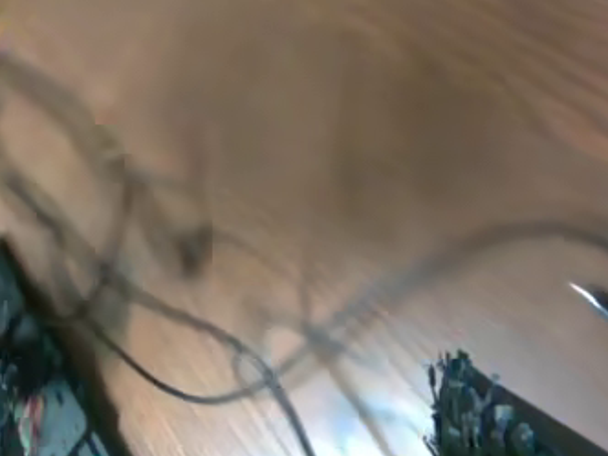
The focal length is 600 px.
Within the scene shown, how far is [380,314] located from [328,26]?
0.249 m

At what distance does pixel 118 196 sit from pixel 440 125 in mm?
324

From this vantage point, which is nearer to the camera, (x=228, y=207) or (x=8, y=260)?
(x=228, y=207)

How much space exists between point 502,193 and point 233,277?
0.690ft

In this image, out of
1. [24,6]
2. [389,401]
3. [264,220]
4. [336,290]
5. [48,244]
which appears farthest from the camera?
[24,6]

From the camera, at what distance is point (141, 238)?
1.810 feet

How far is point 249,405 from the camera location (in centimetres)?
44.4

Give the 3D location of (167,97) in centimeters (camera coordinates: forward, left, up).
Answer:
(59.1, 13.9, 13.3)

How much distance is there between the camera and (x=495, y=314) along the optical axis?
38.0 centimetres

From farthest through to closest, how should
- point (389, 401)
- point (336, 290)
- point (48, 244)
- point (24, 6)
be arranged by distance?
point (24, 6) > point (48, 244) > point (336, 290) > point (389, 401)

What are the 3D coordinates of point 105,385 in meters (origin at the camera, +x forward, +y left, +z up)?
(0.521, 0.180, -0.144)

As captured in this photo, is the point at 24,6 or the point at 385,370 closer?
the point at 385,370

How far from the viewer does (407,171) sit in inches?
17.16

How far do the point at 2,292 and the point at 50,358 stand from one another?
4.92 inches

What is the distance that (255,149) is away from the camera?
51.3 centimetres

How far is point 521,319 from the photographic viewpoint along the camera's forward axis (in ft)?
1.223

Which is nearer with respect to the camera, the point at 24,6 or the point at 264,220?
the point at 264,220

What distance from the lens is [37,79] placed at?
0.736 metres

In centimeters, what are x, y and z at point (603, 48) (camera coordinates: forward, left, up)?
(39.5, -18.1, 11.1)

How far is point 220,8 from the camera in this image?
58.9cm

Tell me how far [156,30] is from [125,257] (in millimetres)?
258

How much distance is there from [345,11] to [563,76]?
0.185 m

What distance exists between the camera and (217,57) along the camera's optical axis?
57.1 centimetres
